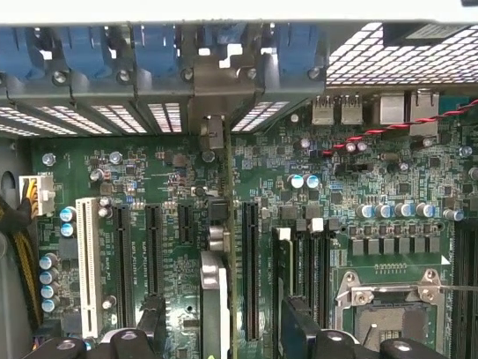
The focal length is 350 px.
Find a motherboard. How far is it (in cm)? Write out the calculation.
Position in the image: (347, 227)
Endpoints: (41, 266), (454, 241)
Apparent span = √((454 - 41)² + (266 - 241)²) = 414 px
Real span ≈ 27.1 cm
Distance = focal length · real span / apparent span = 350 · 27.1 / 414 = 22.9 cm
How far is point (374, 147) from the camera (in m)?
0.224
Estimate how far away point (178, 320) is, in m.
0.227
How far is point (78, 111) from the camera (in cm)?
13.3
